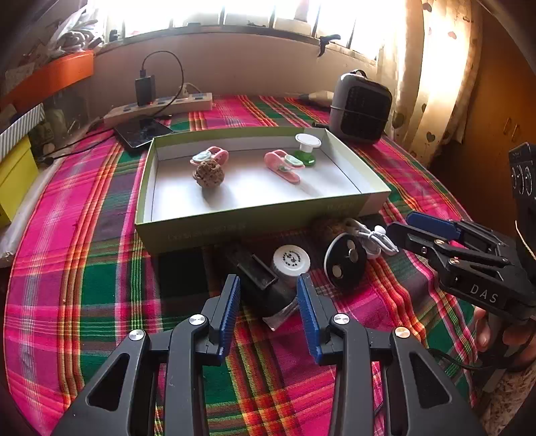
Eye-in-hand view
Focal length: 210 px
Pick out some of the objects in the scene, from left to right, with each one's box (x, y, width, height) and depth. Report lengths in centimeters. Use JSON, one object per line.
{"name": "power strip", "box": [104, 93, 108, 35], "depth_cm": 36.0}
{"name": "black smartphone", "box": [114, 118, 59, 36], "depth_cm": 26.2}
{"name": "pink plastic clip", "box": [190, 146, 39, 21], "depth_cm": 22.3}
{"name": "pink plastic clip", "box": [264, 150, 40, 34], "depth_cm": 22.6}
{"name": "white round bottle cap", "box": [272, 245, 39, 42], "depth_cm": 14.2}
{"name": "white round bottle cap", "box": [295, 133, 27, 20], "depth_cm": 24.1}
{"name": "black round disc", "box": [324, 233, 43, 58], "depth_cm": 14.8}
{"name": "black portable speaker", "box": [329, 70, 63, 74], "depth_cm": 29.6}
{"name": "white coiled cable", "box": [344, 218, 55, 41], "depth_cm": 15.7}

